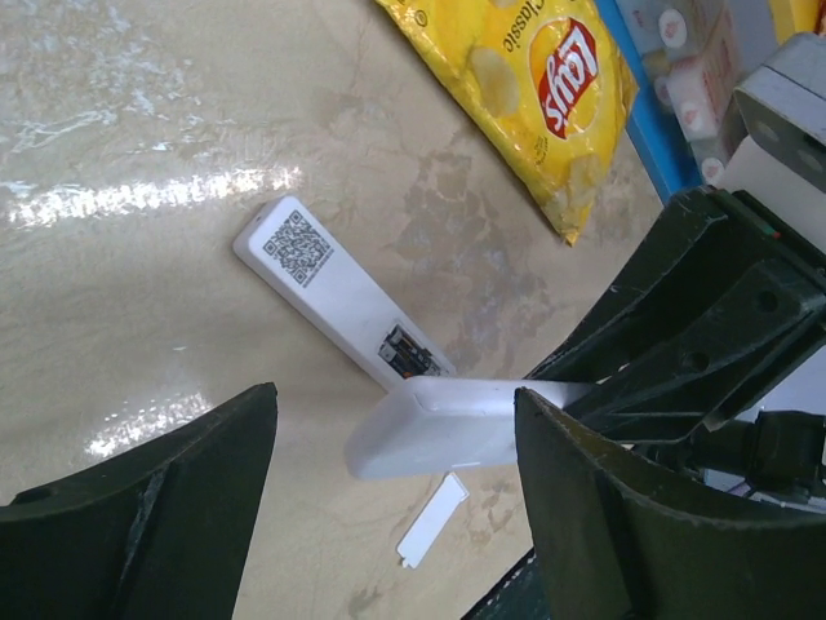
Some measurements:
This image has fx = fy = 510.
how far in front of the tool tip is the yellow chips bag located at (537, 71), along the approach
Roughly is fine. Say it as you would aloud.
Twenty-eight centimetres.

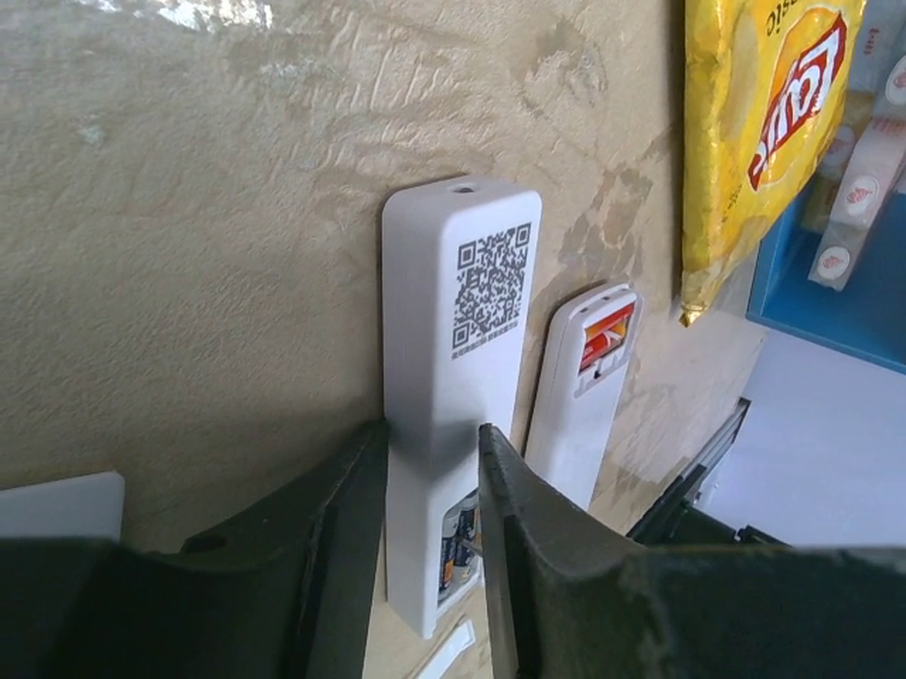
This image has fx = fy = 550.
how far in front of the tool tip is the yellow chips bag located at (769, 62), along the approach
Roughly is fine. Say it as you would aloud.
Seventeen centimetres.

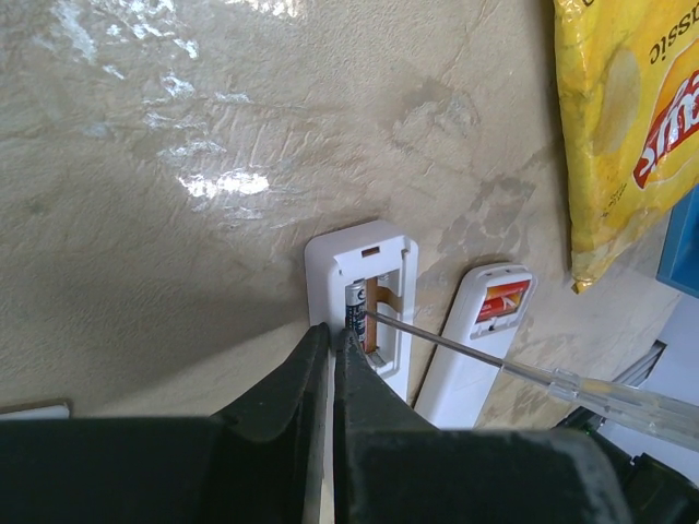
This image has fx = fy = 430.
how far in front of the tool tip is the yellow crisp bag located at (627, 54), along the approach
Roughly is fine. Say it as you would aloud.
Twelve centimetres.

